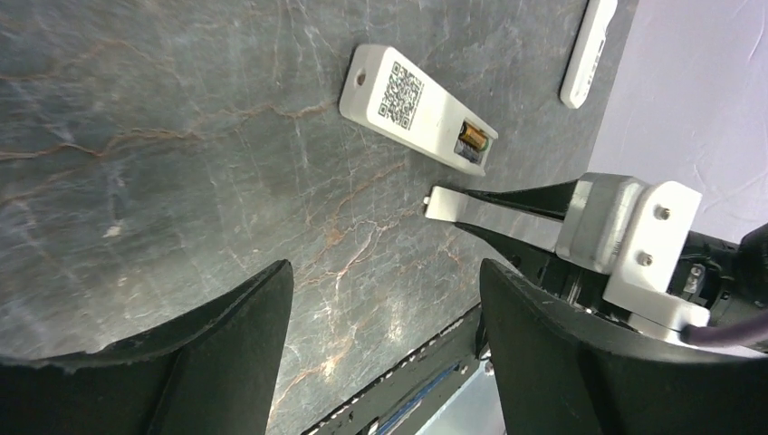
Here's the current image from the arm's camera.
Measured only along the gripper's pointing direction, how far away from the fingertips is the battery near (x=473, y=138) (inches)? Approx. 5.1 inches.
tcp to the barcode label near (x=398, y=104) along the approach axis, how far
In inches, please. Roughly 3.2 inches.
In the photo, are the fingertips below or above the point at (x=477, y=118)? The fingertips appear below the point at (x=477, y=118) in the photo.
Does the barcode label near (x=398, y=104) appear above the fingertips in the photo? Yes.
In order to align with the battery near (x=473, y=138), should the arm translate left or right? That's right.
